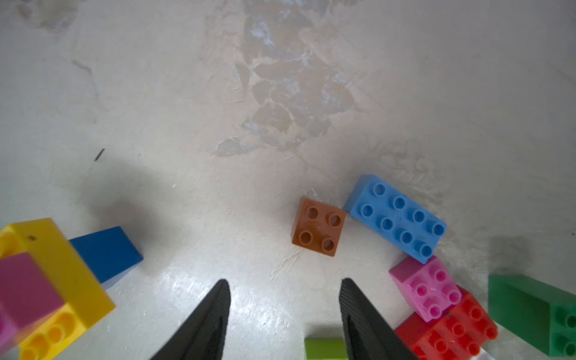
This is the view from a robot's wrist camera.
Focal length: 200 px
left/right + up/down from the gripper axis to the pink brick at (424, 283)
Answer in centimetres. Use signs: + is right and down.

[10.0, 4.0]

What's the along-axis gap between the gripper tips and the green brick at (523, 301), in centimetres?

2.9

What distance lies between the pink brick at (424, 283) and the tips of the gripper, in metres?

0.114

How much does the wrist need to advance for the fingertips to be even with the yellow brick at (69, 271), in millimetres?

15

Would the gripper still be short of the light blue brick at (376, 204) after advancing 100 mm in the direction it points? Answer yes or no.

no

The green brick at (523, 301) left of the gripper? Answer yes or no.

no

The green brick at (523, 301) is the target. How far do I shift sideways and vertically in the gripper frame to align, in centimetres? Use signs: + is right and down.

[16.5, 4.7]

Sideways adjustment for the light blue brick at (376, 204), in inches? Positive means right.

2.6

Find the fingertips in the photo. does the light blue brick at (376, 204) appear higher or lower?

higher

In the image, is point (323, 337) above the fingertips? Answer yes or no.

no

